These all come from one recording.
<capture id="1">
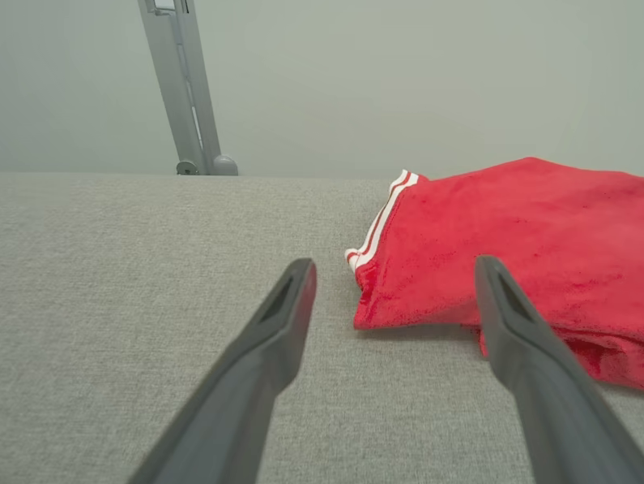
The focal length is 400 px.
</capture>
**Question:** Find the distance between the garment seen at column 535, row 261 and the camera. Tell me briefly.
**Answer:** Estimated at 0.223 m.

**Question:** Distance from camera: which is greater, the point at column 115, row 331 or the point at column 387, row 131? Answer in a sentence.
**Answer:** The point at column 387, row 131 is more distant.

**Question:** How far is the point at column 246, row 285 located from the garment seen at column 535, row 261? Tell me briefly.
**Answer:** Just about 0.188 m.

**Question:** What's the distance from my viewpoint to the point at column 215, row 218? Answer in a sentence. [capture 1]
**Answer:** It's roughly 0.340 m from the lens.

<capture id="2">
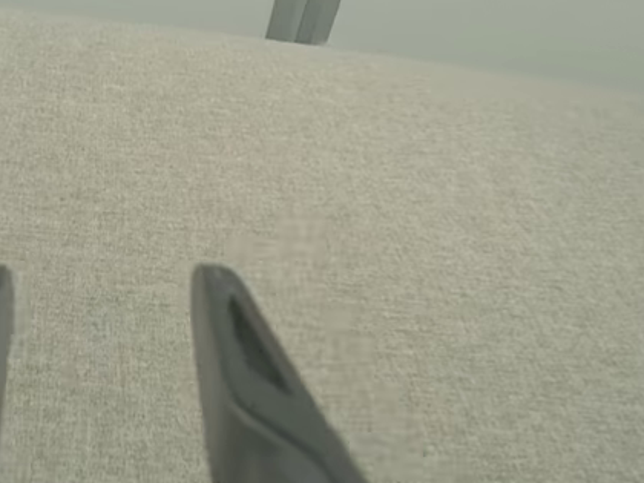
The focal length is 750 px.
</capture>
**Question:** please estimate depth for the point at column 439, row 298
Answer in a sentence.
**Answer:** I'd say 0.290 m.

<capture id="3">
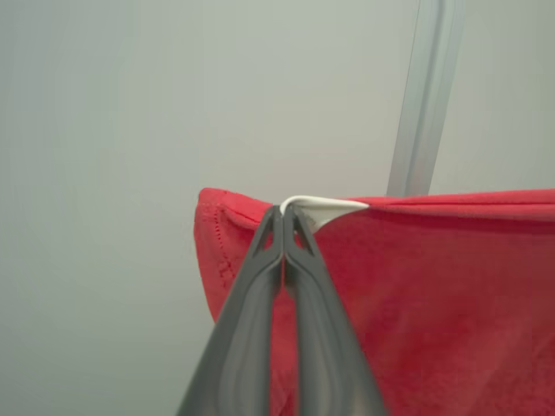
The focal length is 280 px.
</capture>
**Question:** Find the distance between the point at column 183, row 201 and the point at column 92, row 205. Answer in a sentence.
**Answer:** That's roughly 0.096 m.

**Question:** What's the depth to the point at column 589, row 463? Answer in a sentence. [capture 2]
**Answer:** That's 0.252 m.

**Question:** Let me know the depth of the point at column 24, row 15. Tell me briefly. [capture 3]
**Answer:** About 0.229 m.

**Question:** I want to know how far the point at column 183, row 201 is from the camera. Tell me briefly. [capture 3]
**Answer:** 0.323 m, roughly.

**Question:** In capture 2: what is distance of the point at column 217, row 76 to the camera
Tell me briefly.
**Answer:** Roughly 0.384 m.

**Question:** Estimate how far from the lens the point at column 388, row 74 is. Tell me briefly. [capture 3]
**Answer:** 0.340 m, roughly.

